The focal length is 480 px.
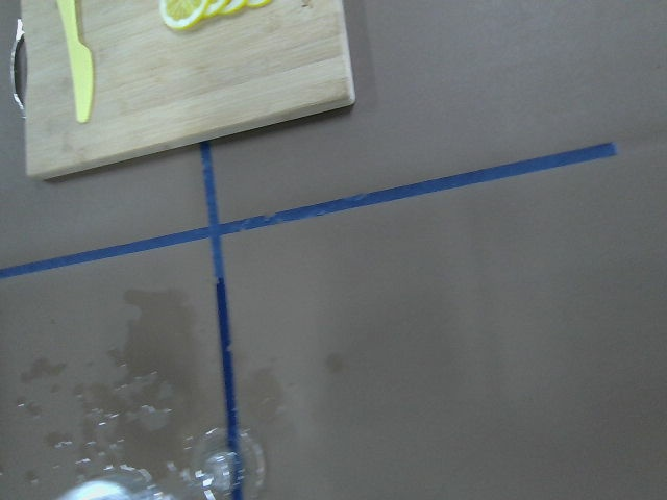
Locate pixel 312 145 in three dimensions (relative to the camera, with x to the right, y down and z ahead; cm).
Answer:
(-1.9, -8.8, 41.1)

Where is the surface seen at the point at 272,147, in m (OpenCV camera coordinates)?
(-0.054, -0.088, 0.421)

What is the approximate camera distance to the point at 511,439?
1.139ft

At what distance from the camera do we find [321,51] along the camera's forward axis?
399 millimetres

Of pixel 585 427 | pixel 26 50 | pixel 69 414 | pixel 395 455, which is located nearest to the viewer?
pixel 585 427

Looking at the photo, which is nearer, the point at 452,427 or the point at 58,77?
the point at 452,427

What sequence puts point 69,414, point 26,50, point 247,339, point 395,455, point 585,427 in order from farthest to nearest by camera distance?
point 26,50
point 69,414
point 247,339
point 395,455
point 585,427

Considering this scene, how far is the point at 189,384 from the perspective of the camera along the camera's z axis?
1.379ft

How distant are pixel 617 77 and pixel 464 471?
30.9cm

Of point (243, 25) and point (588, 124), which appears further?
point (243, 25)

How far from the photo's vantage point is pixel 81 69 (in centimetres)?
46.1

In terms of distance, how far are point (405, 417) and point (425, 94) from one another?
25.5 cm

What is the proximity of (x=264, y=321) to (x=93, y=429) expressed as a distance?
19.7cm

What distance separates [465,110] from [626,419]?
251mm

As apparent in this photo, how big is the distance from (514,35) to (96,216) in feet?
1.323

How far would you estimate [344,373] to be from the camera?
1.261ft

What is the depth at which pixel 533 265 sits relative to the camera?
35.4 cm

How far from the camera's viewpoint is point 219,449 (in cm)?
40.7

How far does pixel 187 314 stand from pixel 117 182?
0.484 ft

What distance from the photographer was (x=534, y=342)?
0.349 metres

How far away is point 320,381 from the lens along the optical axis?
38.9 cm

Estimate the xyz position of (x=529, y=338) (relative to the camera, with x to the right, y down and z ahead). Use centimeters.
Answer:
(14.2, 6.5, 35.0)
